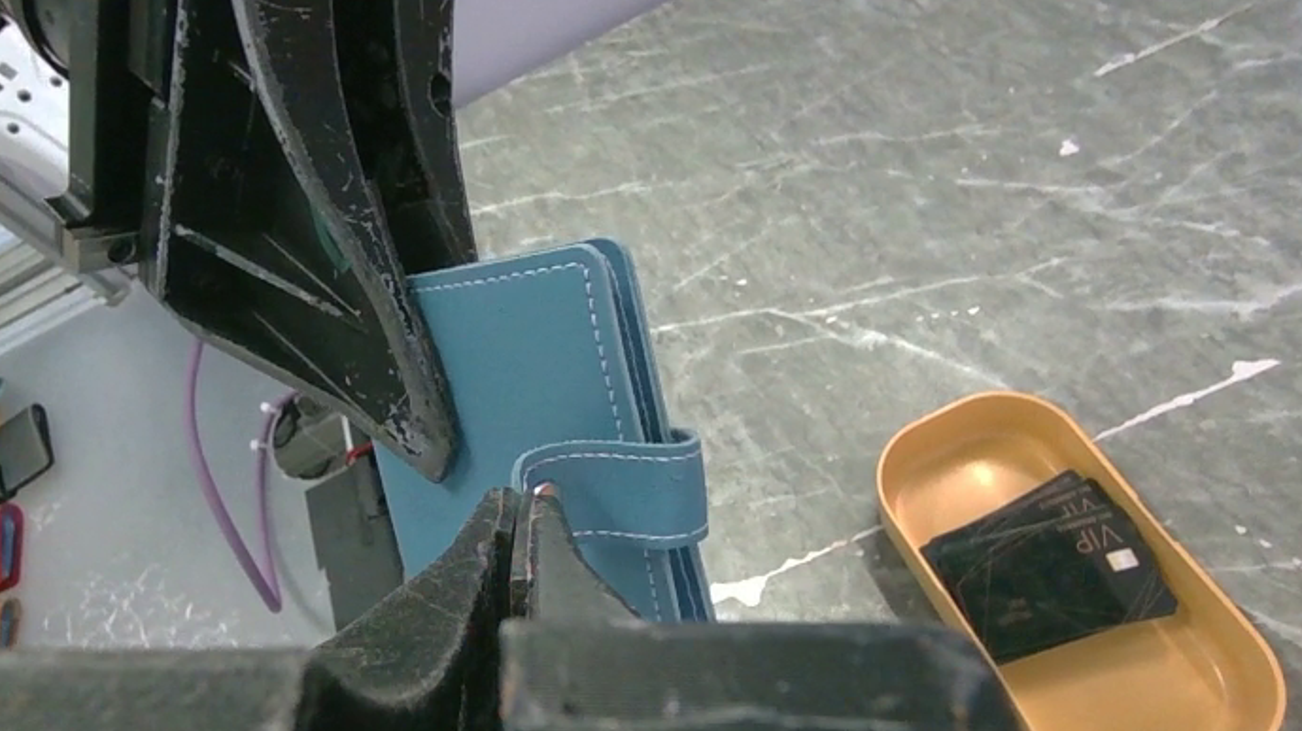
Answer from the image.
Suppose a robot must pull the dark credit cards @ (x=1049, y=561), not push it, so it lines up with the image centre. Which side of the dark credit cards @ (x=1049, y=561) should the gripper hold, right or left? Left
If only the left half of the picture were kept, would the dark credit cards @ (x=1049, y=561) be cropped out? Yes
